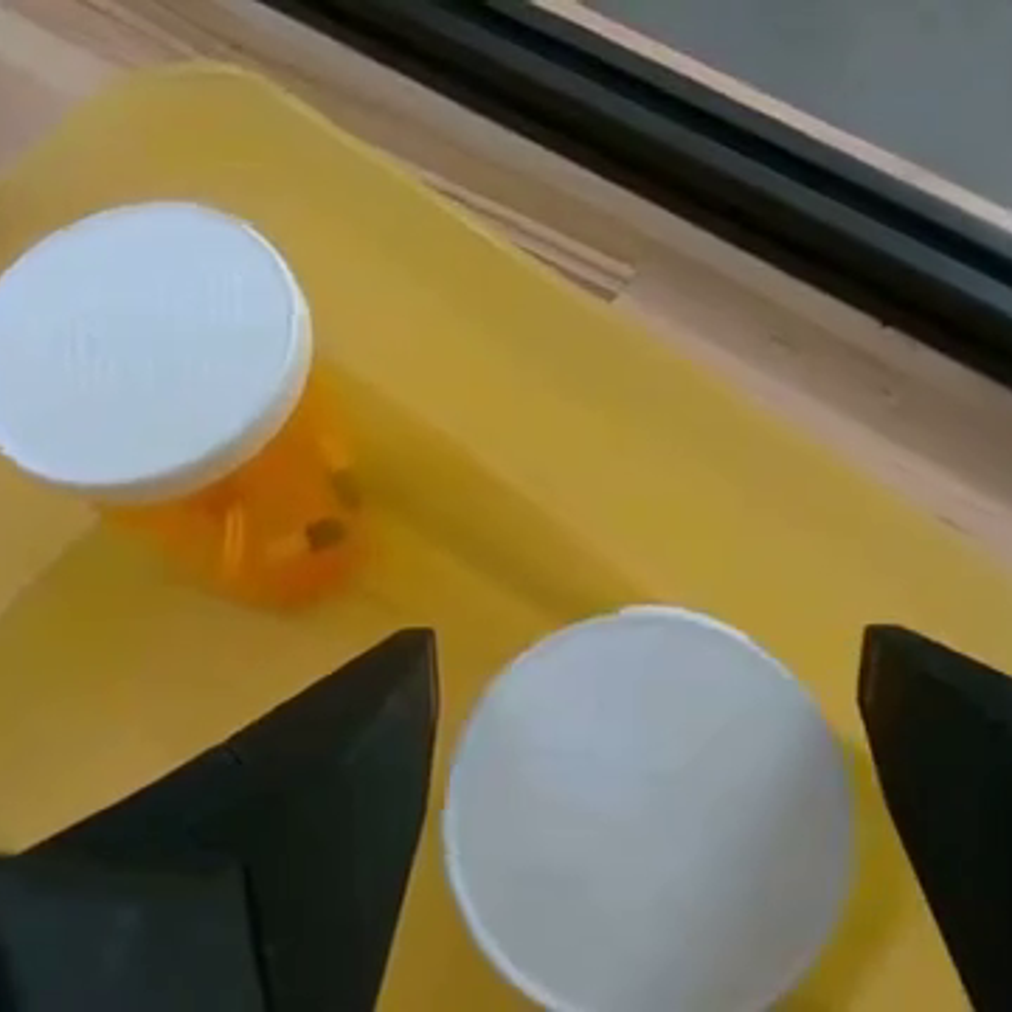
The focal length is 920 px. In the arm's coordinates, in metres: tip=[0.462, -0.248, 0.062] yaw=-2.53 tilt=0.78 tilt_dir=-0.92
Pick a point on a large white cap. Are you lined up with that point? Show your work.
Large white cap: pixel (647, 802)
Where the gripper would land if lowered vertically: (670, 665)
Gap right in the image ~ -0.003 m
Gap up in the image ~ -0.017 m
Image right, in the arm's axes = (cos(yaw), sin(yaw)) = (cos(-2.53), sin(-2.53)) = (-0.819, -0.574)
Image up, in the arm's axes = (-sin(yaw), cos(yaw)) = (0.574, -0.819)
Move = gap right * image right + gap up * image up = -0.003 * (-0.819, -0.574) + (-0.017) * (0.574, -0.819) = (-0.007, 0.016) m
Goal = tip + move = (0.462, -0.248) + (-0.007, 0.016) = (0.455, -0.232) m
Distance to move = sqrt((-0.007)**2 + 0.016**2) = 0.017 m
Lined up (within 0.02 m)? 0.017 < 0.02, so yes
